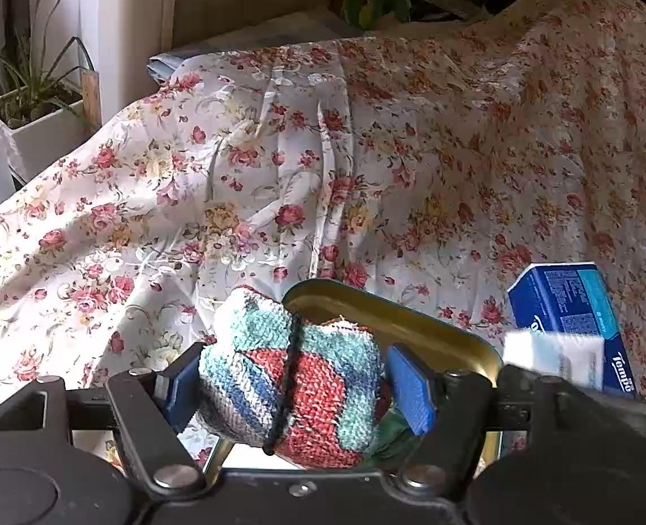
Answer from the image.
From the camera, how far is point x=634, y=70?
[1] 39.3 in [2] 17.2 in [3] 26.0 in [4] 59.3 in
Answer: [3]
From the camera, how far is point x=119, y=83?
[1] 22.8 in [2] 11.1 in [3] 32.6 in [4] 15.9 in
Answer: [4]
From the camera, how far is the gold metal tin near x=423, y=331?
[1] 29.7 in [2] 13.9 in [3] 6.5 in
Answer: [2]
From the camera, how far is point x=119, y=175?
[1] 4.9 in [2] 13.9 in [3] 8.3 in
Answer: [2]
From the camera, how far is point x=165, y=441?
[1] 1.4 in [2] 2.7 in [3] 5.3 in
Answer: [2]
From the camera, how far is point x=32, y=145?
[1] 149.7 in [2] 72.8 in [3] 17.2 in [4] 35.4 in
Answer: [3]
